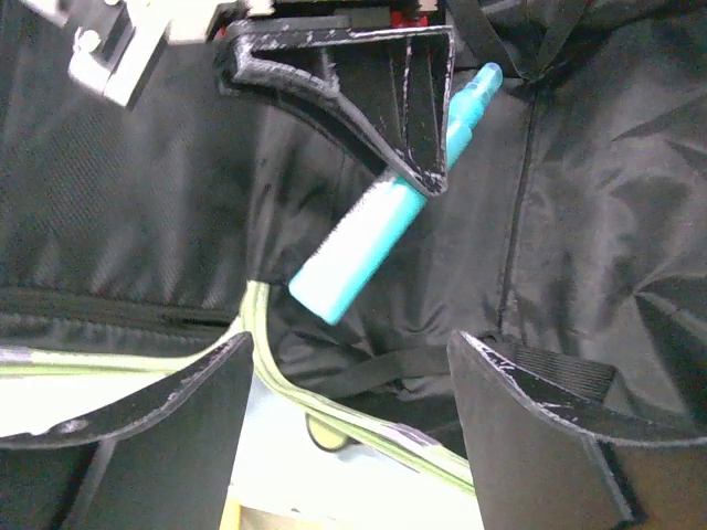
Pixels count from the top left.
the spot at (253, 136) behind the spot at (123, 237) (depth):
6 cm
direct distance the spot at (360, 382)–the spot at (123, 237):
24 cm
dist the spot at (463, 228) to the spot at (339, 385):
16 cm
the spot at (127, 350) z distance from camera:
37 cm
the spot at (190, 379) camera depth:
9 cm
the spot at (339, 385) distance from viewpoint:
34 cm
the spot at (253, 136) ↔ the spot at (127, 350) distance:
23 cm
